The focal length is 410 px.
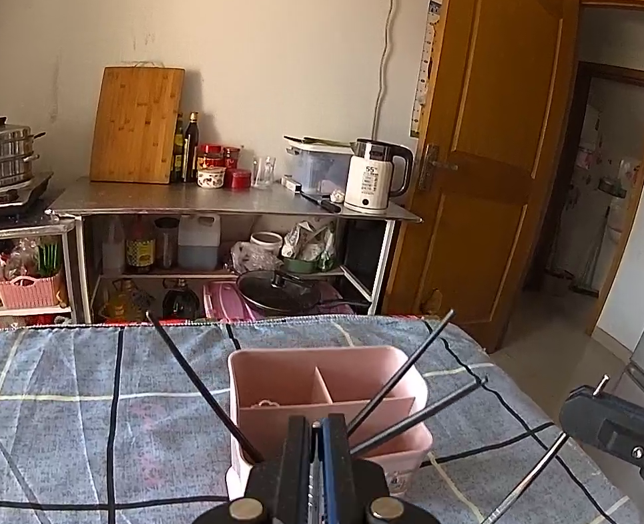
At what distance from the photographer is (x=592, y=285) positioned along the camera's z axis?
3452mm

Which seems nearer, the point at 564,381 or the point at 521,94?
the point at 521,94

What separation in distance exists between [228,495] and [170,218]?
1.323 meters

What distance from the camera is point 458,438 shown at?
16.98 inches

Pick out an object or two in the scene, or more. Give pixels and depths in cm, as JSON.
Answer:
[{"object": "counter", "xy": [52, 462], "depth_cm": 29.6}, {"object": "pink basket", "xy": [265, 358], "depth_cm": 31.3}, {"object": "kettle", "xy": [372, 182], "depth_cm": 130.9}, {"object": "cutting board", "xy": [135, 125], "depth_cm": 132.3}]

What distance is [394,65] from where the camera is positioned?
1635 mm

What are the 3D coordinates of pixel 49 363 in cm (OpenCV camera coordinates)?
(-34.8, 11.8, 42.9)

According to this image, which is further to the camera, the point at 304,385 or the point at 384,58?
the point at 384,58

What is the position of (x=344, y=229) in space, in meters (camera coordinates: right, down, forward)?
(0.096, -0.139, 1.754)

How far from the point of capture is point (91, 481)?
0.957 ft

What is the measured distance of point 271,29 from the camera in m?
1.417

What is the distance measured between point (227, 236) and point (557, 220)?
9.295 feet

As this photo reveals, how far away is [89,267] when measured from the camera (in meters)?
1.159

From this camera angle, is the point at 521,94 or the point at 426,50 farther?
the point at 426,50

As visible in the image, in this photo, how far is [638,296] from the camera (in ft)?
7.179

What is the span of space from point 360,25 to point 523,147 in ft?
2.812

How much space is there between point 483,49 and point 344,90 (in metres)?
0.592

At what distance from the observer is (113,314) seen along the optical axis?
1331 millimetres
